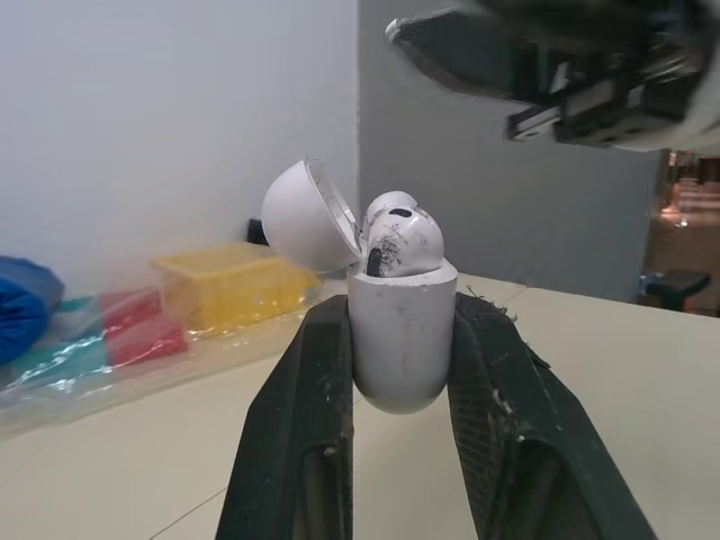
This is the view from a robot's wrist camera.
Seen from the camera, of the surface at <514, 24> and the surface at <410, 236> the further one is the surface at <514, 24>.
The distance between the lens and the surface at <546, 46> is 15 cm.
In the depth comparison of the surface at <260, 425> and the surface at <692, 102>, the closer one is the surface at <260, 425>.
